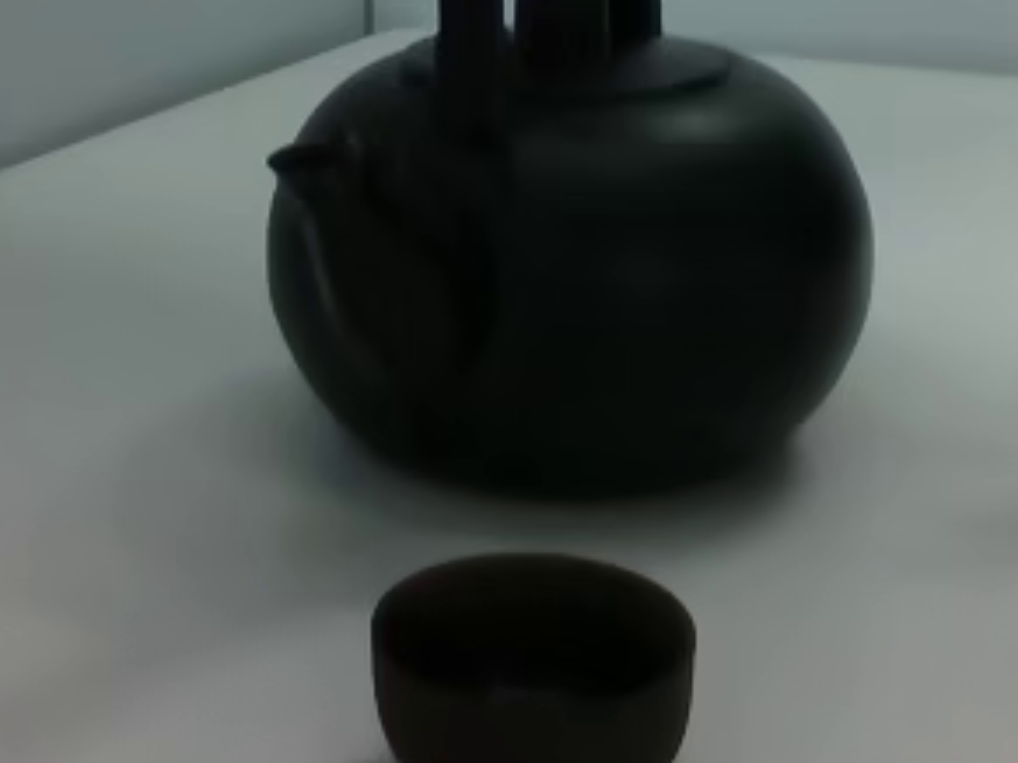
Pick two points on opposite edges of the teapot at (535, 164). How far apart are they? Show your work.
True size ≈ 11.3 cm
Edge pixels: (280, 325), (719, 50)
Size in pixels = √((719 − 280)² + (325 − 50)²) = 518 px
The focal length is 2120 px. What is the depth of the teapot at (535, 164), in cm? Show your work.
Distance = focal length × true size / size in pixels = 2120 × 11.3 / 518 = 46.2 cm
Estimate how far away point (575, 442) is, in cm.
43.5
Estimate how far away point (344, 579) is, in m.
0.42
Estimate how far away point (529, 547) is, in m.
0.44
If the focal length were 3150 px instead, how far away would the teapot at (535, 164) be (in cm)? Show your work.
Distance = focal length × true size / size in pixels = 3150 × 11.3 / 518 = 68.7 cm
